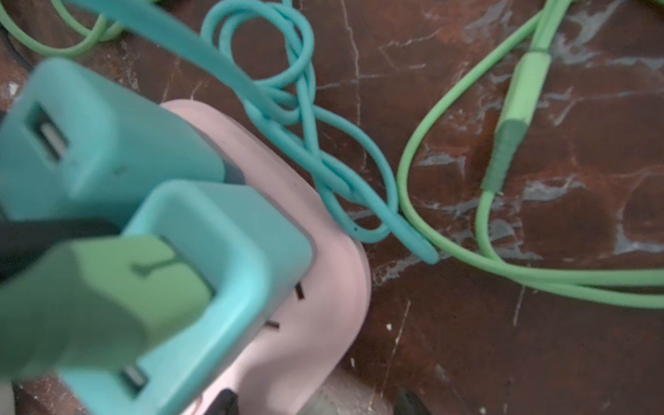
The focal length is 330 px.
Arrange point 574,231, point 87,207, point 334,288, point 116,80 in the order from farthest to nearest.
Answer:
point 116,80, point 574,231, point 334,288, point 87,207

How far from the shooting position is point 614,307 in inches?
4.44

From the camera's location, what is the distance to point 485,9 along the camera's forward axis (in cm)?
12.2

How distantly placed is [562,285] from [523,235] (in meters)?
0.02

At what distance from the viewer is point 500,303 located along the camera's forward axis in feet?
0.39

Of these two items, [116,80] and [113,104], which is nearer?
[113,104]

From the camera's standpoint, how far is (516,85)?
106 mm

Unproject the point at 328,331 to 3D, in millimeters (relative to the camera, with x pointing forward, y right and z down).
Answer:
(94, -1, 33)

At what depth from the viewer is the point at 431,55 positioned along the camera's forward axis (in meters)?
0.12

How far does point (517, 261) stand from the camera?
117 millimetres

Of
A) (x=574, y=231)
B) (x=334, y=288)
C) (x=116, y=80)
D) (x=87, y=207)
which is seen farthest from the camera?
(x=116, y=80)

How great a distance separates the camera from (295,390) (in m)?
0.10

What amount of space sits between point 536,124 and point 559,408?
0.09 meters

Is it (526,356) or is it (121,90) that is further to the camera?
(526,356)

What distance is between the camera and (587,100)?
0.382 ft

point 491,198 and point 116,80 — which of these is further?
point 116,80

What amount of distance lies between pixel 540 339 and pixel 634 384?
29 millimetres

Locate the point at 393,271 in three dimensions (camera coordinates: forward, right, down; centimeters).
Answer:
(12.3, 2.2, 2.2)

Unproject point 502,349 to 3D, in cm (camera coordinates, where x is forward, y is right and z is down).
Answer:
(11.7, 5.8, 4.6)

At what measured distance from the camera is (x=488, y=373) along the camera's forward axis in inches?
4.62

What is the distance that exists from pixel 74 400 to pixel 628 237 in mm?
225

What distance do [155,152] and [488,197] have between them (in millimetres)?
98

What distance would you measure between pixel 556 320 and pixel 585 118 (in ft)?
0.21
